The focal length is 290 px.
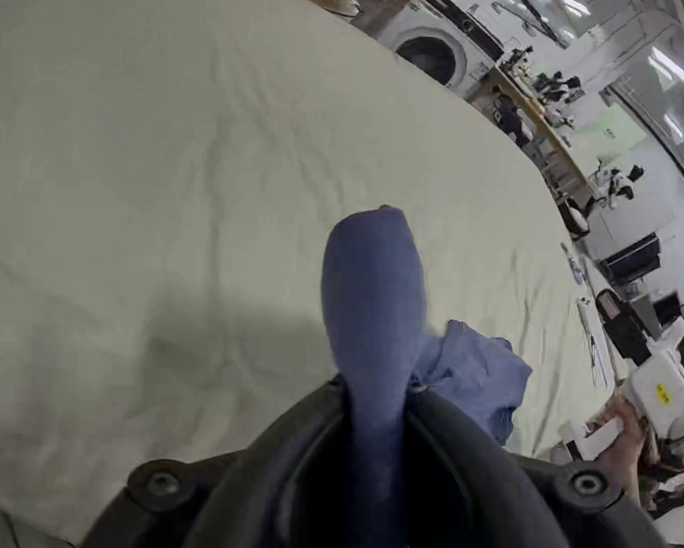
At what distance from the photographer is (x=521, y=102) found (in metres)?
1.30

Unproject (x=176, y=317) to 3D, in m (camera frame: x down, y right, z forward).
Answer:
(0.036, -0.129, 0.203)

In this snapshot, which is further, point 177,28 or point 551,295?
point 551,295

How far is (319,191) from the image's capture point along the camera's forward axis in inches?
13.00

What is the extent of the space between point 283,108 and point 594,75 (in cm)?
752.4

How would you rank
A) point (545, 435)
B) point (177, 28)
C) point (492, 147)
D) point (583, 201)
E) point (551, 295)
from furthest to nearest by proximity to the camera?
point (583, 201), point (492, 147), point (551, 295), point (545, 435), point (177, 28)

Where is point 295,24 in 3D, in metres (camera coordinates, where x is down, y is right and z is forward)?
(-0.552, -0.122, 0.479)

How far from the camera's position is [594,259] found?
354.6 cm

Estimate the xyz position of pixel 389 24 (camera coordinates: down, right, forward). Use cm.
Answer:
(-117.2, 19.9, 100.6)

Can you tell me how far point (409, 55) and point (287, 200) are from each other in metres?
1.40

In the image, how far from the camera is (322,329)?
26.9cm

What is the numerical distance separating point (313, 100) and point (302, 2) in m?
0.53

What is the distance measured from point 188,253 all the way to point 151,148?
0.387 feet

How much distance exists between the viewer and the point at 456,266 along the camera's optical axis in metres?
0.43

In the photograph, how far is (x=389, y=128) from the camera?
1.588 ft

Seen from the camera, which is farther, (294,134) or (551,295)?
(551,295)

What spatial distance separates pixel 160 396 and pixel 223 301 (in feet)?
0.30

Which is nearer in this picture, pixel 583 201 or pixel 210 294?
pixel 210 294

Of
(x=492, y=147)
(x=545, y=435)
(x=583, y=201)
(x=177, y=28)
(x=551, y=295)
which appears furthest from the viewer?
(x=583, y=201)

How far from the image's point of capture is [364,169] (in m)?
0.39

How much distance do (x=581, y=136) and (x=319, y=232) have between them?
6.00 m

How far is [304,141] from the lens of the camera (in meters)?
0.35

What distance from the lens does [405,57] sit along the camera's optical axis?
1.17 metres
